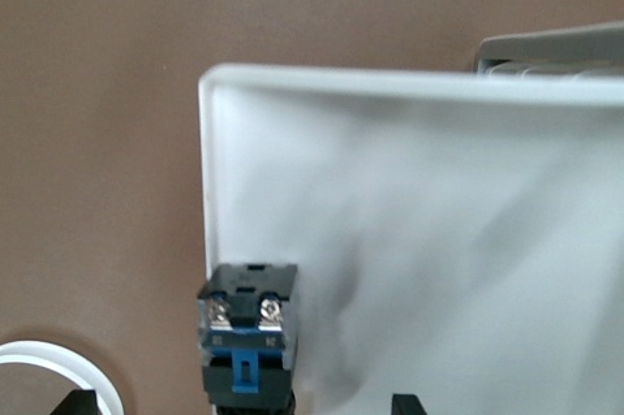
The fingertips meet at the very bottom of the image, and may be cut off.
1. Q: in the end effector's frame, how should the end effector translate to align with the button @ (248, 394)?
Left 0.0 centimeters and up 0.2 centimeters
